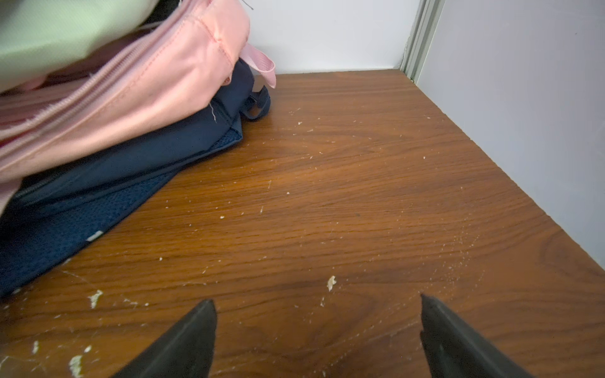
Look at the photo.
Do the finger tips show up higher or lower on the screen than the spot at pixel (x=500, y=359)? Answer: higher
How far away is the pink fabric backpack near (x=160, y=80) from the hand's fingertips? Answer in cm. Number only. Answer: 20.4
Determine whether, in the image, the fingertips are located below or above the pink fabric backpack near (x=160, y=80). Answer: below
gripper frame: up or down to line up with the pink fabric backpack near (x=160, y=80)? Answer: up
